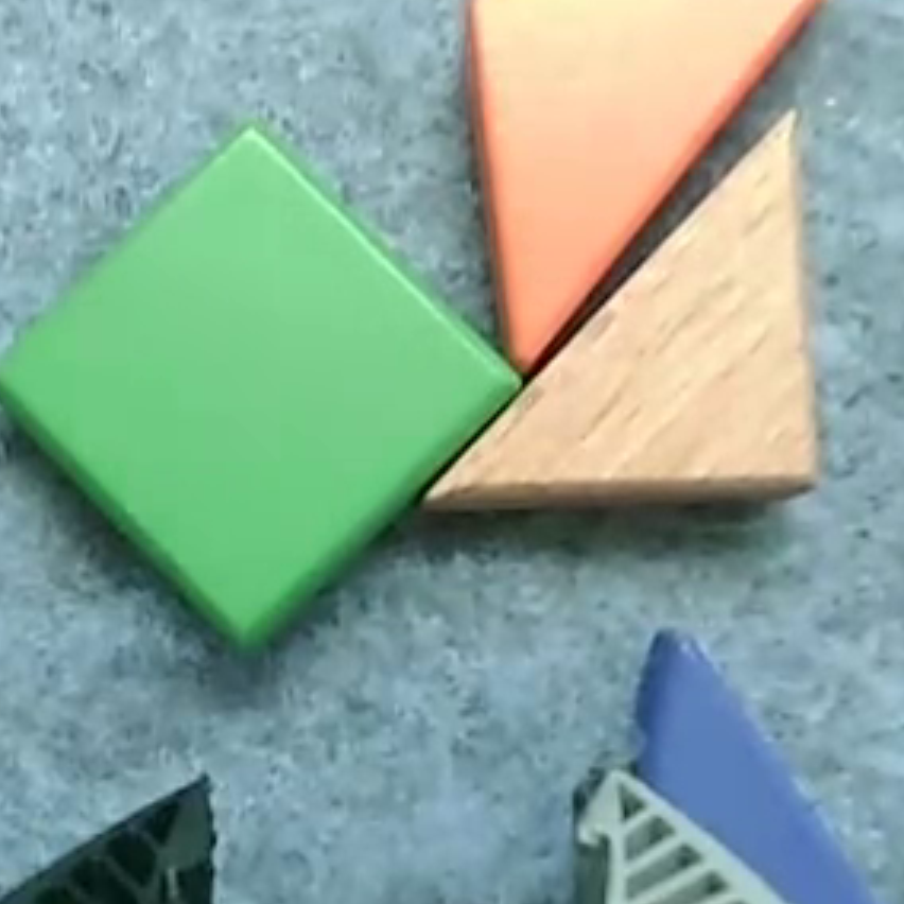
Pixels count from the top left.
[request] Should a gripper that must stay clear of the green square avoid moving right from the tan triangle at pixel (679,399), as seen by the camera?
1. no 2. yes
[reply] 1
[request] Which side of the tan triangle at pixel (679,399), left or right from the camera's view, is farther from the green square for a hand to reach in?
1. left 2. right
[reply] 2
